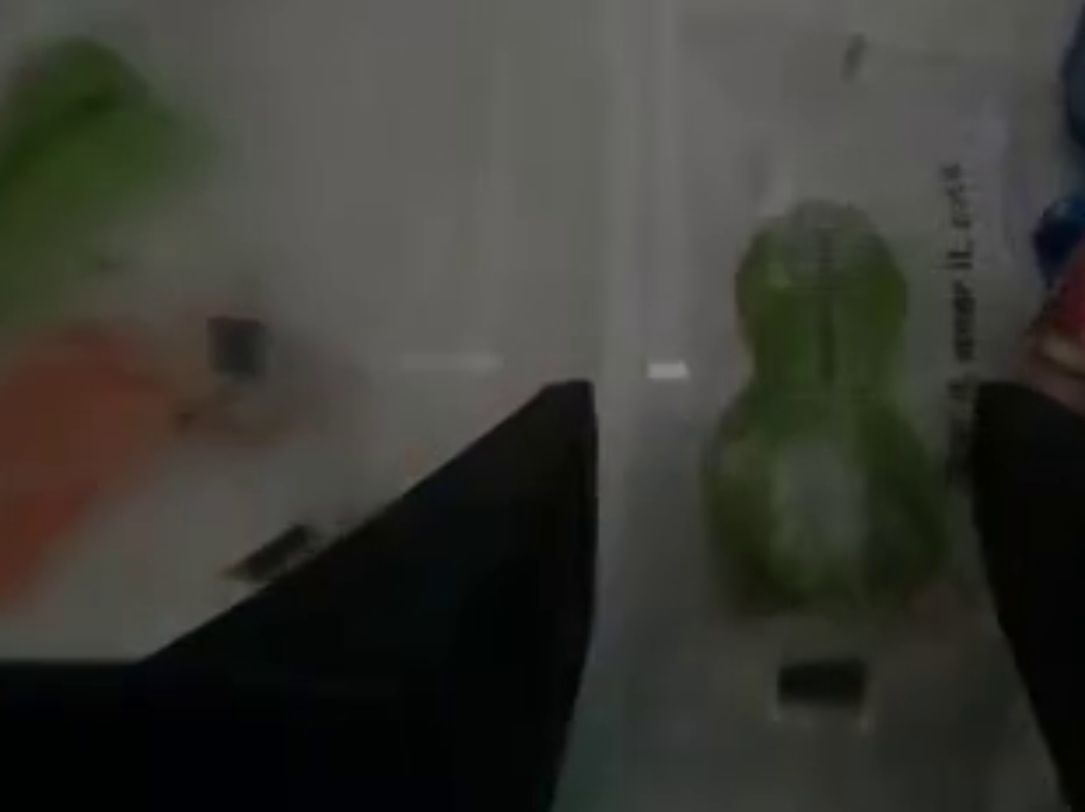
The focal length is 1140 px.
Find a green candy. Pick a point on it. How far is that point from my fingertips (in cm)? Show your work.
Where the fingertips would meet: pixel (799, 433), depth ≈ 10.9 cm
Green candy: pixel (824, 477), depth ≈ 11.5 cm
Ahead = object depth − fingertip depth = 11.5 − 10.9 = 0.6 cm
Right of the fingertips ≈ 0.3 cm
Down from the fingertips ≈ 0.5 cm
Distance = √(ahead² + right² + down²) = √(0.6² + 0.3² + 0.5²) = 0.8 cm
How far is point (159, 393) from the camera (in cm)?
13.7
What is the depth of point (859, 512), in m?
0.114
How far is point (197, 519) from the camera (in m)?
0.134
